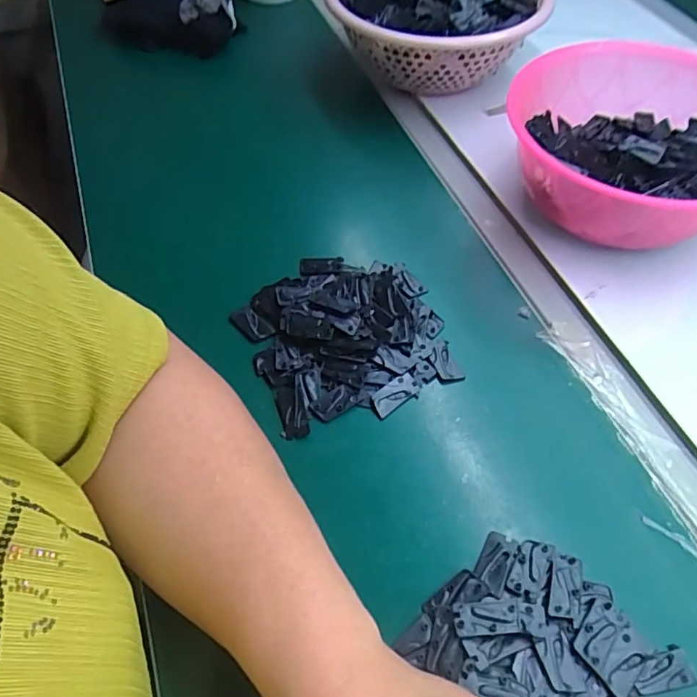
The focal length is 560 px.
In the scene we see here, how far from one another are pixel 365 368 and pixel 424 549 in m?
0.121

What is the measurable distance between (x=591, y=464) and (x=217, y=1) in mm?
579

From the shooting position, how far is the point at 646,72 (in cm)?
44.8

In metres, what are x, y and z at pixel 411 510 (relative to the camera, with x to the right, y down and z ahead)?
(0.037, 0.096, 0.326)

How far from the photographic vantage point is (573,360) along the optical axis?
0.381 meters

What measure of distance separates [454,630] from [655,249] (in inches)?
11.64

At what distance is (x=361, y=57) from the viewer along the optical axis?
20.09 inches

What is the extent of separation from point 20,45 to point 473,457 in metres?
1.050

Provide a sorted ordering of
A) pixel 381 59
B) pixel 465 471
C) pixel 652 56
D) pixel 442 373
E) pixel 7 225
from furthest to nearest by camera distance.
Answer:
1. pixel 381 59
2. pixel 652 56
3. pixel 442 373
4. pixel 465 471
5. pixel 7 225

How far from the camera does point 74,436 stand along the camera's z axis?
253 millimetres

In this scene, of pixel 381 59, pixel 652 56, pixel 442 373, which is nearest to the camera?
pixel 442 373

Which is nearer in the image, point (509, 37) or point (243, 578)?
point (243, 578)

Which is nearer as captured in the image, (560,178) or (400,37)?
(560,178)

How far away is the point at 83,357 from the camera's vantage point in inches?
9.55

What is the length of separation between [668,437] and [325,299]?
23.9 centimetres

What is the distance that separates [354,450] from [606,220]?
0.756ft

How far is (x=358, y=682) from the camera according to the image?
223 millimetres

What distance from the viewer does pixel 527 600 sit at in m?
0.289

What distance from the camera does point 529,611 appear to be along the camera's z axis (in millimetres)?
285

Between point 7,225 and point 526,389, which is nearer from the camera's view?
point 7,225

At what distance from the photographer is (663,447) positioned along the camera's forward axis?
0.344m

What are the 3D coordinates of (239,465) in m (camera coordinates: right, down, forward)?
(-0.054, 0.058, 0.272)

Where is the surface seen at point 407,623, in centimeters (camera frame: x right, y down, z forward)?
(3.1, 14.6, 28.9)
